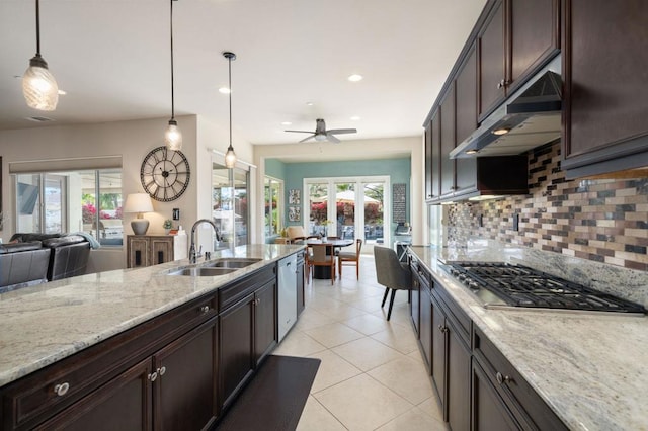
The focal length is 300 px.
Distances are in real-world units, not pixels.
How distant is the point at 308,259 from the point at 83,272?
373 cm

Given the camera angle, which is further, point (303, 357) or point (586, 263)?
point (303, 357)

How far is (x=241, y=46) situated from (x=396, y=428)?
3330 mm

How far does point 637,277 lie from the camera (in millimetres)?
1174

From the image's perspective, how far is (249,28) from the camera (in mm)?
2615

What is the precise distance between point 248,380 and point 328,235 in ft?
21.7

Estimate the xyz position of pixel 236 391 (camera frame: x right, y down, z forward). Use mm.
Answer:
(-573, 1150, 1975)

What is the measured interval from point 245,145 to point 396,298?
14.6 ft

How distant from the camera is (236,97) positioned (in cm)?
419

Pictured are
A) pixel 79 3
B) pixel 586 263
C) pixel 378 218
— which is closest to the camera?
pixel 586 263

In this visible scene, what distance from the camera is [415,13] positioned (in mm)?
2428

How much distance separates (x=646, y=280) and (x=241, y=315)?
2.04m

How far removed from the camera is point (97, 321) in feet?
3.54

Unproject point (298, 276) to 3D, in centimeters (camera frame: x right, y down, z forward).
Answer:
(-29, 70, 343)

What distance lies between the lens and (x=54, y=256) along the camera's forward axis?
415 centimetres

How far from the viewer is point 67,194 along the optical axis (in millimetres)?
5789

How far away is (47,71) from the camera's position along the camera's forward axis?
1.50 metres

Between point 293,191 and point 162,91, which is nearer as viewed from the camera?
point 162,91

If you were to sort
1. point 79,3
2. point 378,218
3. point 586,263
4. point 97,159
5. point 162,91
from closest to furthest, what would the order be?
point 586,263 < point 79,3 < point 162,91 < point 97,159 < point 378,218

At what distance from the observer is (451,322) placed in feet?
5.18

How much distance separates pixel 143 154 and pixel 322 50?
3754 millimetres

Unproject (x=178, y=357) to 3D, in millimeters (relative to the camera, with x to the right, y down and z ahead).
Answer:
(-671, 657, 1393)

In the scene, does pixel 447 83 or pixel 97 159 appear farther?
pixel 97 159
